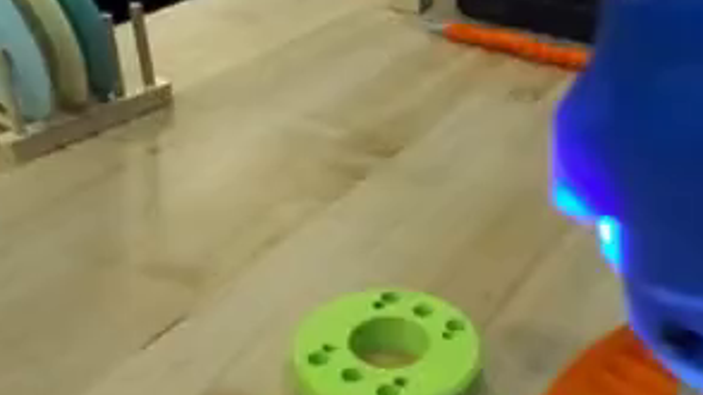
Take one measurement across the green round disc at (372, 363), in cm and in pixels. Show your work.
Actual size ≈ 8.5 cm
Opposite edges: (292, 363), (479, 363)
Apparent size = 479 − 292 = 187 px
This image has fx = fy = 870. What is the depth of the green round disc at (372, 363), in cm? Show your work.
Distance from the camera = focal length × actual size / apparent size = 870 × 8.5 / 187 = 39.5 cm
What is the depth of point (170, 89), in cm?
66.3
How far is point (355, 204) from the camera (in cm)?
54.5
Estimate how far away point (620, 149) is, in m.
0.10
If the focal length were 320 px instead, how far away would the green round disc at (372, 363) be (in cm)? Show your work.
Distance from the camera = focal length × actual size / apparent size = 320 × 8.5 / 187 = 14.5 cm
